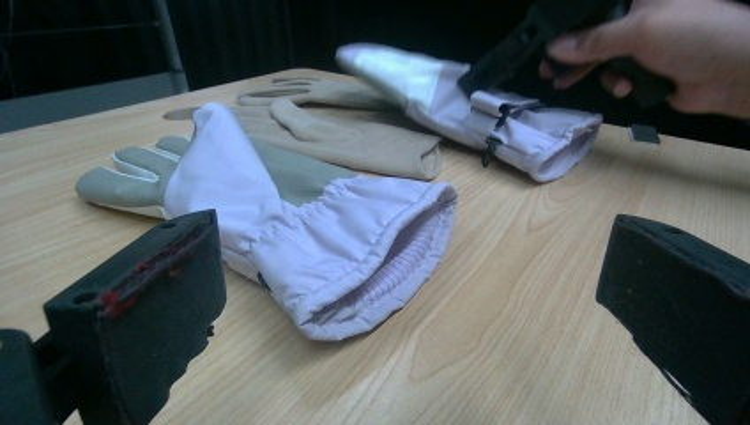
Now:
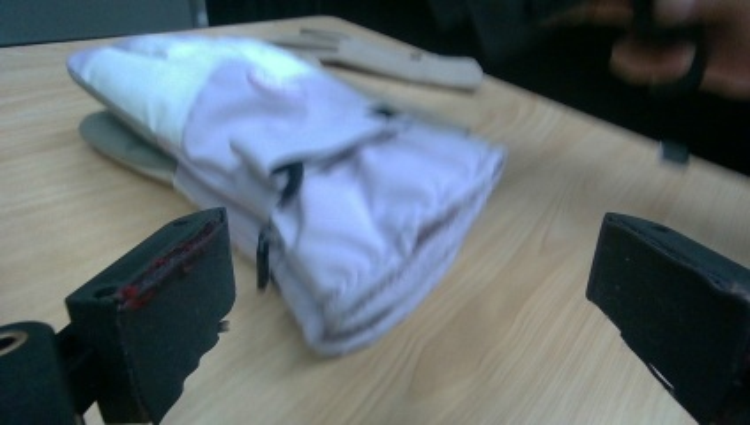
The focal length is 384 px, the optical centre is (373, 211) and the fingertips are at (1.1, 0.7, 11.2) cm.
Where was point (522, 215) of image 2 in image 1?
[507, 200]
